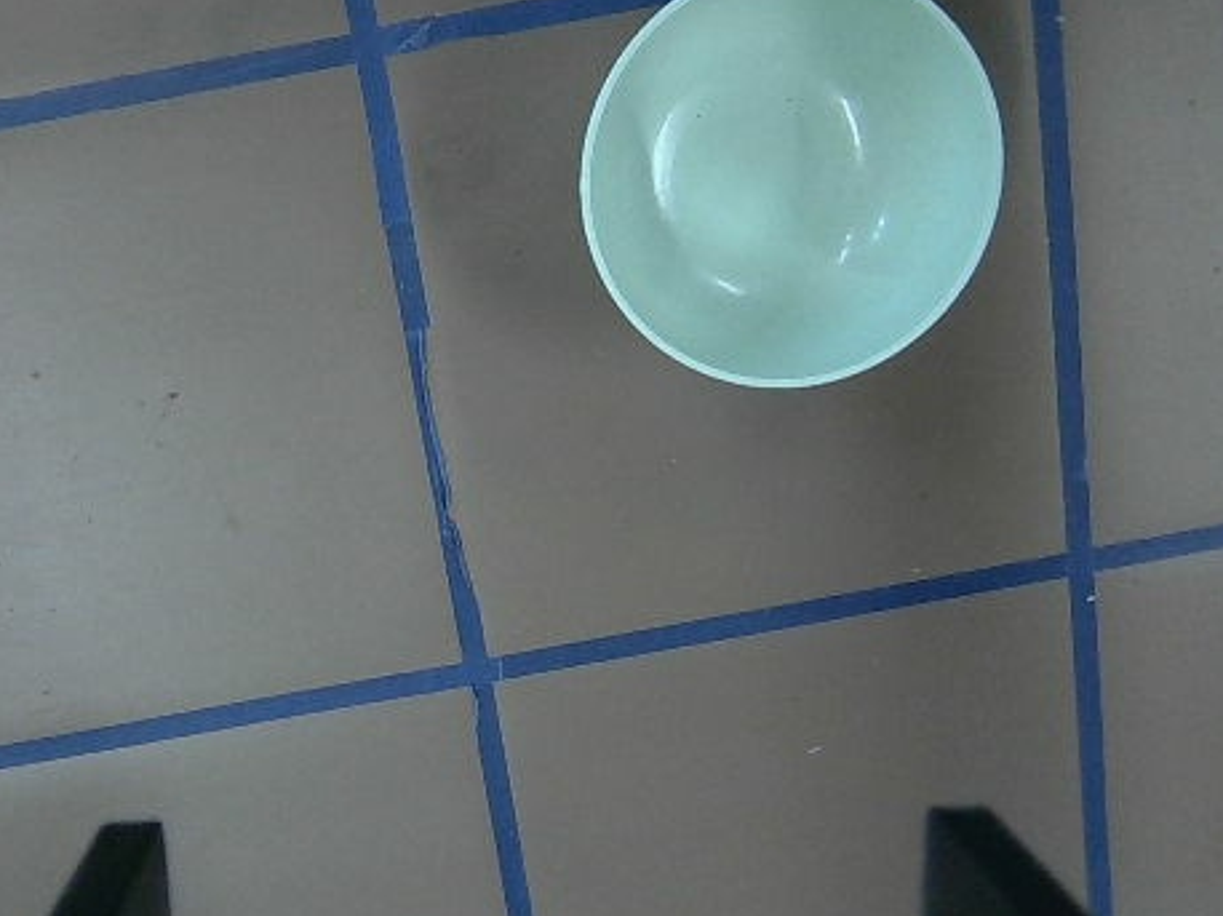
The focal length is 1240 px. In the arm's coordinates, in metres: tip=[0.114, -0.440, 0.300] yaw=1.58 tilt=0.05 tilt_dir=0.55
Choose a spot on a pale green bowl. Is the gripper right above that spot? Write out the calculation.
Pale green bowl: at (794, 148)
Spot straight below the gripper: (457, 422)
Offset right in the image ≈ 0.123 m
Offset up in the image ≈ 0.097 m
Image right, in the arm's axes = (cos(yaw), sin(yaw)) = (cos(1.58), sin(1.58)) = (-0.009, 1.000)
Image up, in the arm's axes = (-sin(yaw), cos(yaw)) = (-1.000, -0.009)
Move = offset right × image right + offset up × image up = 0.123 × (-0.009, 1.000) + 0.097 × (-1.000, -0.009) = (-0.098, 0.122) m
Goal = tip + move = (0.114, -0.440) + (-0.098, 0.122) = (0.016, -0.318) m
Distance to move = √((-0.098)² + 0.122²) = 0.156 m
Lined up (within 0.02 m)? 0.156 ≥ 0.02, so no
